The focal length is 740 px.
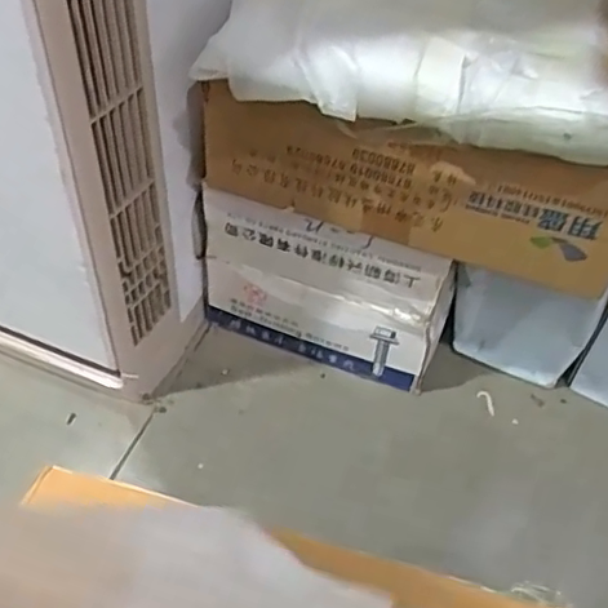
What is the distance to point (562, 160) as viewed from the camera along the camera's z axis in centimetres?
74.1

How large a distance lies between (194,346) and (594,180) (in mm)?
661

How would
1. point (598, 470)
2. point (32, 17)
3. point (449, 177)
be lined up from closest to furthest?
point (32, 17), point (449, 177), point (598, 470)

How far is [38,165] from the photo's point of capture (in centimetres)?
78.6

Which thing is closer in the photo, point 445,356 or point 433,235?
point 433,235

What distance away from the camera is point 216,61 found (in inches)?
29.97

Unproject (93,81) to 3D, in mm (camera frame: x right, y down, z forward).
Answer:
(-205, -217, 716)

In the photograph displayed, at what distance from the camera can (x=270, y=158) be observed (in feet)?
2.88

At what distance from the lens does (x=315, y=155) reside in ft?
2.77

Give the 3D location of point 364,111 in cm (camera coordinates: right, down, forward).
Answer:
(6.3, -19.9, 76.4)

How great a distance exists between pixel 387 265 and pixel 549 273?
207mm

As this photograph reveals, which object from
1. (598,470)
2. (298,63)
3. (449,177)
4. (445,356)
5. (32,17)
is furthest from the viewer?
(445,356)

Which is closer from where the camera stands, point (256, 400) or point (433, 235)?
point (433, 235)

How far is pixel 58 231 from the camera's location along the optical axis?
84.9cm

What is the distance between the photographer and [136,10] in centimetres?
70.1

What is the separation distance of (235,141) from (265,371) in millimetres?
392

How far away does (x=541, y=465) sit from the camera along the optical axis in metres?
1.06

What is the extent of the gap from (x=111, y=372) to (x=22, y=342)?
0.523 feet

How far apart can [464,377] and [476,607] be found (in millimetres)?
508

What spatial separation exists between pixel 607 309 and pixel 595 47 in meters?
0.39

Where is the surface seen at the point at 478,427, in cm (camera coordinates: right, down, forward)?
(25.9, 18.4, 110.5)

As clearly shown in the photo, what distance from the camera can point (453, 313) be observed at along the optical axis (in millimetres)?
1137

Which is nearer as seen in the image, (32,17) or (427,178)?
(32,17)
